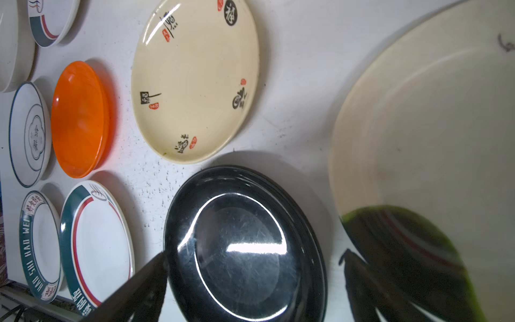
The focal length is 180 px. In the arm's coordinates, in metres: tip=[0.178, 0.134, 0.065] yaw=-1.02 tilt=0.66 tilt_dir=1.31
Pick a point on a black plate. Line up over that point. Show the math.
Black plate: at (245, 245)
Where the gripper would land: (283, 230)
Offset right in the picture: about -0.033 m
Offset up in the picture: about -0.017 m
Picture right, in the arm's axes = (cos(yaw), sin(yaw)) = (cos(-1.02), sin(-1.02)) = (0.523, -0.852)
Picture up, in the arm's axes = (-sin(yaw), cos(yaw)) = (0.852, 0.523)
Move = offset right * picture right + offset up * picture up = -0.033 * (0.523, -0.852) + (-0.017) * (0.852, 0.523) = (-0.032, 0.019) m
New position = tip + move = (0.178, 0.134) + (-0.032, 0.019) = (0.146, 0.153) m
Length of the move = sqrt((-0.032)^2 + 0.019^2) = 0.037 m
Lined up before moving (within 0.02 m)? 0.037 >= 0.02, so no
